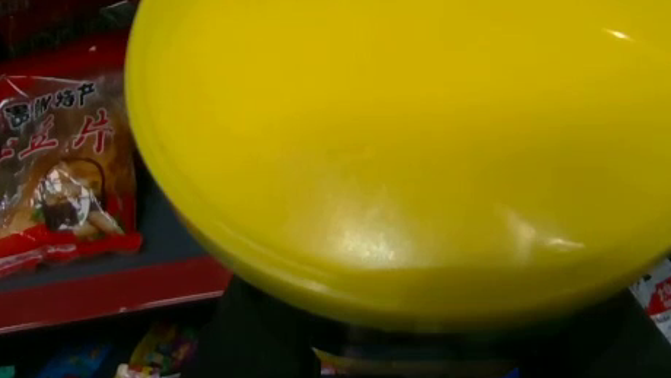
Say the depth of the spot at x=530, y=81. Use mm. 62 mm.
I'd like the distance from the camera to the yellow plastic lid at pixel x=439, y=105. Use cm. 6.1 cm.
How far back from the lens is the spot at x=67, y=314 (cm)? 47.4 cm.
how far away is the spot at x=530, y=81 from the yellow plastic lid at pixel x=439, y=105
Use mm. 13 mm.
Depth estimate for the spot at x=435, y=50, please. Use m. 0.065 m.
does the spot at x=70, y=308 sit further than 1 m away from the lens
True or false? False.
